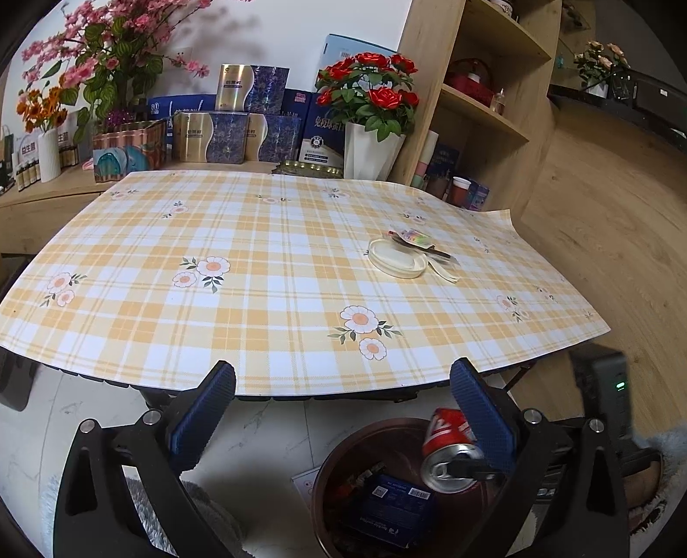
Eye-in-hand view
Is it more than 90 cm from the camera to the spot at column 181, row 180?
no
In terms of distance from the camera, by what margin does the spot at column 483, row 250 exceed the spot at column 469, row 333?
My estimate is 24.9 cm.
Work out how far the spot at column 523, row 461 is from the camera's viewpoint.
Depth: 4.5 cm.
